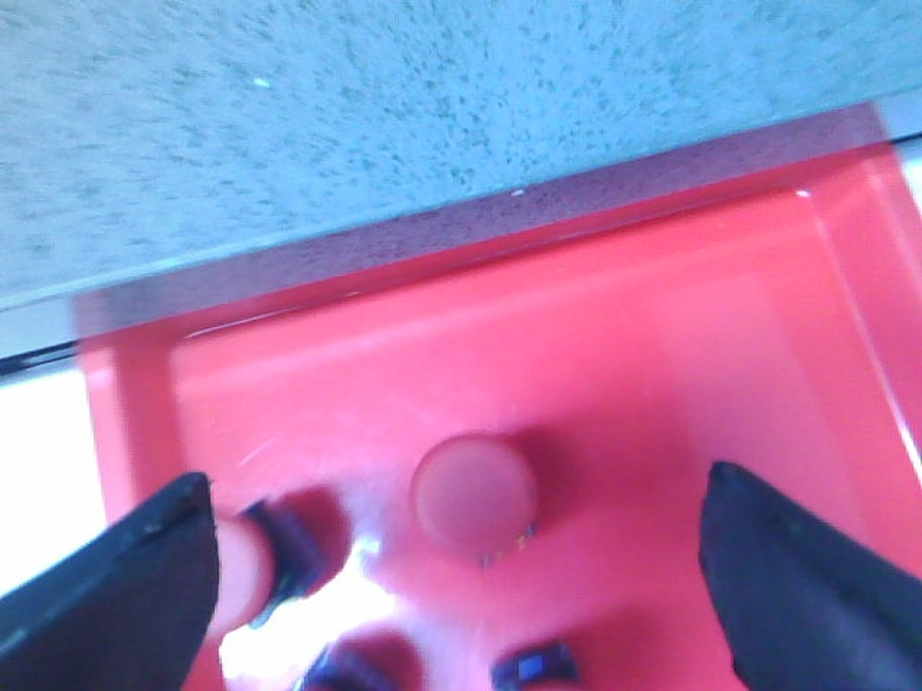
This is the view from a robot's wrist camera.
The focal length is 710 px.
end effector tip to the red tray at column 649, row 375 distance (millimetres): 195
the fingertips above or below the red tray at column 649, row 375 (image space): below
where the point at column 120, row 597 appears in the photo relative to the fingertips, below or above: below
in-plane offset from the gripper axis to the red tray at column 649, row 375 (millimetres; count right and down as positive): (75, 51)
